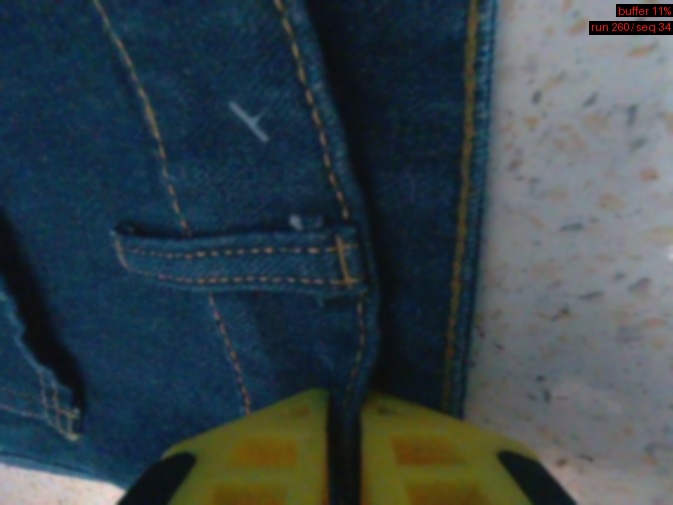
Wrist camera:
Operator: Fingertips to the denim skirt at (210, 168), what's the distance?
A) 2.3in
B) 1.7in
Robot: A
